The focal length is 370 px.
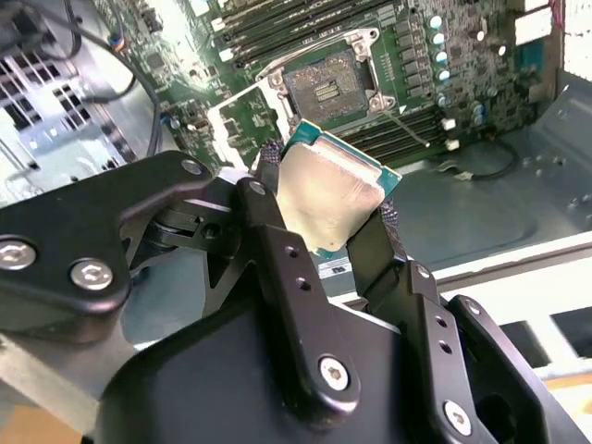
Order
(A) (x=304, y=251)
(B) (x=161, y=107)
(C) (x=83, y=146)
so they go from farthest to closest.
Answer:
1. (B) (x=161, y=107)
2. (C) (x=83, y=146)
3. (A) (x=304, y=251)

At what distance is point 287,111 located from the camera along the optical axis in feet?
1.014

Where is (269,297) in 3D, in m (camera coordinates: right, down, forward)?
(-0.005, 0.016, 0.076)

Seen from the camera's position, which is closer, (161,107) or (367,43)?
(367,43)

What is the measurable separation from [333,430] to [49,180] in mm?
286

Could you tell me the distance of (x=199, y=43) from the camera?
28.7 cm

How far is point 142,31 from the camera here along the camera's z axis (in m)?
0.284

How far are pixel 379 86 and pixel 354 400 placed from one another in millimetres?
283

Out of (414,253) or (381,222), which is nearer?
(381,222)

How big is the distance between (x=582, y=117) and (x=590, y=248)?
86 millimetres

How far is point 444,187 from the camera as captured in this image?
0.303m

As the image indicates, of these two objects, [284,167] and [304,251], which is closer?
[304,251]

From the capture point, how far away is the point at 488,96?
0.303 meters

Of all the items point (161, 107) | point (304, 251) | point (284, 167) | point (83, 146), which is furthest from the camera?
point (161, 107)

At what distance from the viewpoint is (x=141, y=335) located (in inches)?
11.39

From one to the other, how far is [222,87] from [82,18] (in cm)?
12.1

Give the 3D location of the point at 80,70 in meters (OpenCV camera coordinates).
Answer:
(-0.185, -0.130, 0.315)

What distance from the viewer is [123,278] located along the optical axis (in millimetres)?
64

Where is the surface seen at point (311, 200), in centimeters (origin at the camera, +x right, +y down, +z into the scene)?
(0.7, -0.8, 14.6)

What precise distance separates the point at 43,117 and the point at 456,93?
1.078 ft

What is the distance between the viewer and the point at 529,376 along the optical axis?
9.1 centimetres

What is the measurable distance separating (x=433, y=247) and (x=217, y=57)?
0.220m

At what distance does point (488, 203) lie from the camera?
267 mm
